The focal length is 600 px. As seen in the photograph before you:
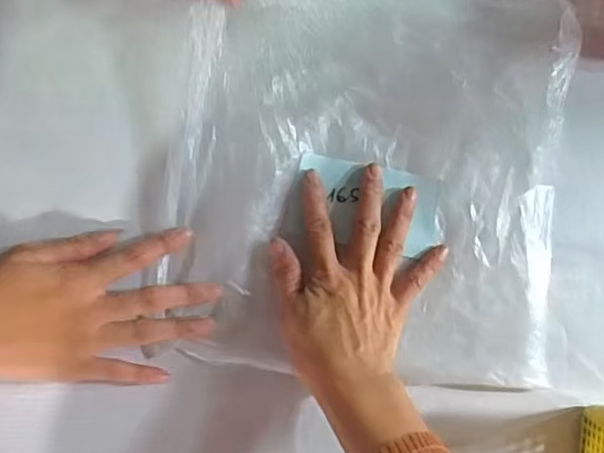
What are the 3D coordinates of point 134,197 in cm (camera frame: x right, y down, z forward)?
(-11.4, -2.0, 42.3)

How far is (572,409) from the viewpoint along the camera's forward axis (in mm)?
445

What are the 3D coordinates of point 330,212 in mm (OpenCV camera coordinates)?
(21, -10, 433)

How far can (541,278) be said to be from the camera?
1.423 ft

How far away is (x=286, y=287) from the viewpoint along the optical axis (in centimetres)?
40.3

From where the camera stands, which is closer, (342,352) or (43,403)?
(342,352)

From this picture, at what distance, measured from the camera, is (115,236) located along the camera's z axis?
1.345 feet

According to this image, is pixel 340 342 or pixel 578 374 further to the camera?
pixel 578 374

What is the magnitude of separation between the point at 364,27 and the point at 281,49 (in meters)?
0.063

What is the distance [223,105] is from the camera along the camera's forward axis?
42.0 cm

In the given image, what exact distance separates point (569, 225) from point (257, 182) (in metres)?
0.238

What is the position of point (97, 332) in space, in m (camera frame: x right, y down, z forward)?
(-0.128, 0.067, 0.385)

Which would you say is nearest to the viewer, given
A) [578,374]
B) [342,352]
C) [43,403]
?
[342,352]

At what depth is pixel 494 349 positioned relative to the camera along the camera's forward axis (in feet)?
1.419

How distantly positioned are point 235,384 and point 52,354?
0.388 ft

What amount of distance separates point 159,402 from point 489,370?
0.766 ft

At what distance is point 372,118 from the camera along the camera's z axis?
17.28 inches

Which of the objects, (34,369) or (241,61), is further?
(241,61)

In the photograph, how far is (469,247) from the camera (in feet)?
1.444

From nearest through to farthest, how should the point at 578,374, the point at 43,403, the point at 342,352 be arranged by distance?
the point at 342,352 → the point at 43,403 → the point at 578,374

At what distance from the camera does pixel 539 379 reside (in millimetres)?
427

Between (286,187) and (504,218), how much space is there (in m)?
0.165

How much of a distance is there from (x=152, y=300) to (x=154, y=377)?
0.189 ft
